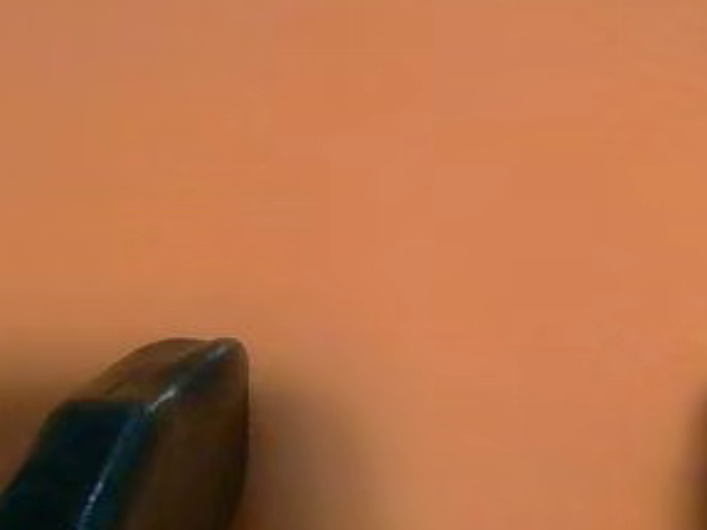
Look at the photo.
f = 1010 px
Question: Estimate how far from the lens the spot at pixel (555, 353) is. Measure in mm. A rough figure will do.
Answer: 107 mm.

Question: Is the spot at pixel (695, 528) further back in the scene than the spot at pixel (16, 265)? Reply YES or NO.
Answer: NO.

Question: The spot at pixel (102, 474) — depth, in mm? A rough figure will do.
Answer: 70 mm.

Question: What distance separates the spot at pixel (651, 447) from the camera, in mm? A rough figure will do.
Answer: 99 mm.

Question: How far does the camera sit from the spot at pixel (62, 338), in mm? A rough figure will do.
Answer: 112 mm.

Question: Tell me the distance from the viewpoint to the spot at pixel (557, 452). Measure in mm. A rough figure will do.
Answer: 100 mm.

